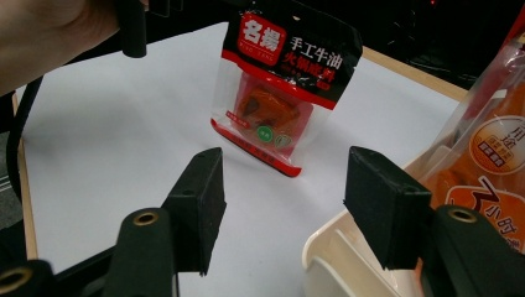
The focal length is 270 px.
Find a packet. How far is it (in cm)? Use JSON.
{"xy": [292, 50], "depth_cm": 21.9}
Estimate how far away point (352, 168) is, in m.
0.10
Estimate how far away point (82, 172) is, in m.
0.30
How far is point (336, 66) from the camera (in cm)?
21.3
